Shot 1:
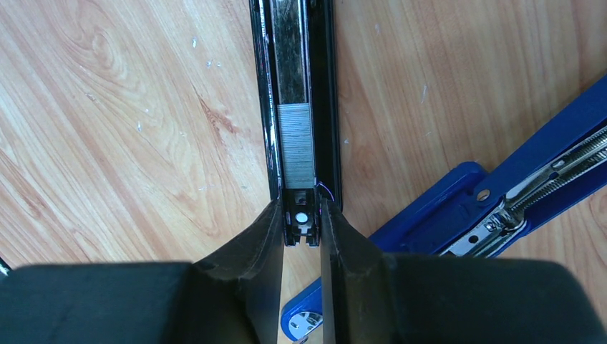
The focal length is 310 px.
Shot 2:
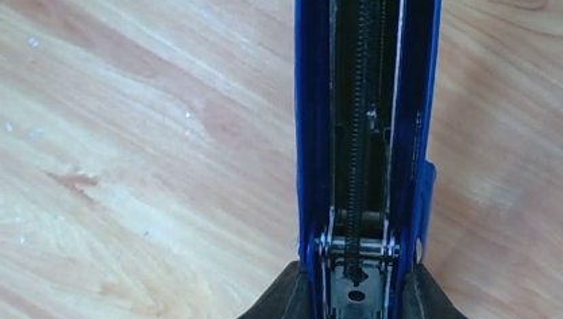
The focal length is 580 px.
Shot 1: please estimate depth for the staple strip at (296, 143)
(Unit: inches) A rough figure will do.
5 in from the camera.
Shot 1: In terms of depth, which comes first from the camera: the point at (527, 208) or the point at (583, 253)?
The point at (527, 208) is closer.
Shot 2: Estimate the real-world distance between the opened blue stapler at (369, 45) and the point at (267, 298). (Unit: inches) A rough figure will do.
About 2 in, straight-line.
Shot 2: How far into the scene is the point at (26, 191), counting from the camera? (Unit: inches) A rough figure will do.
Maybe 11 in.
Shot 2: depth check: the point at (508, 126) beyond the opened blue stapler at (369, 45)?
yes
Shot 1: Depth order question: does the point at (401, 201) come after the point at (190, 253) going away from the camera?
no
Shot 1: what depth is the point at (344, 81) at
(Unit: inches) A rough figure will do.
The depth is 5 in.
